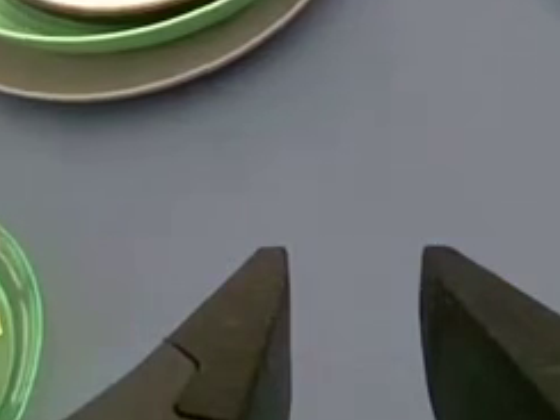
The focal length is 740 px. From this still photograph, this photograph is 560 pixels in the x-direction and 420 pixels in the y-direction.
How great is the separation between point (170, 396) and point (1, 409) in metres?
0.270

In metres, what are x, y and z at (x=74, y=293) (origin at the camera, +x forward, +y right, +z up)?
(0.329, -0.090, -0.036)

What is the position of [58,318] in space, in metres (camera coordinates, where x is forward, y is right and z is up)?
(0.325, -0.096, -0.047)

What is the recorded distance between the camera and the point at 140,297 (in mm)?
325

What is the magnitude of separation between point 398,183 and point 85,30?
17.8 cm

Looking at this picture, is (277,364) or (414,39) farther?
(414,39)

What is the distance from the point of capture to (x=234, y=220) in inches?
13.28

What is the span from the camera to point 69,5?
37.1 centimetres

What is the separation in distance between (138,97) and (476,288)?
1.008 ft

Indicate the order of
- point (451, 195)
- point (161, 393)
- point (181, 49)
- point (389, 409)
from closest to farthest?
point (161, 393)
point (389, 409)
point (451, 195)
point (181, 49)

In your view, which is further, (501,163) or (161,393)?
(501,163)

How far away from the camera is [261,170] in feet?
1.142

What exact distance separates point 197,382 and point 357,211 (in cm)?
26.8

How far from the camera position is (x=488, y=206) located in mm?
326

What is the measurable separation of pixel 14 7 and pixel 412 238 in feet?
0.789

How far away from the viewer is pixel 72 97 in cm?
36.5

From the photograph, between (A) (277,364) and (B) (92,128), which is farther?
(B) (92,128)

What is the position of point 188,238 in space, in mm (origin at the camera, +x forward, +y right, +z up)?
(336, -41, -12)

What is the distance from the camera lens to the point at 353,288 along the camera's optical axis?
316 mm

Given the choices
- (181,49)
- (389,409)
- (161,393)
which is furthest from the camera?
(181,49)

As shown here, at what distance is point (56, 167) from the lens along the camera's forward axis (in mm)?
362

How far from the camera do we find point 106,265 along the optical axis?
334 mm

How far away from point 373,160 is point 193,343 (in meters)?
0.274
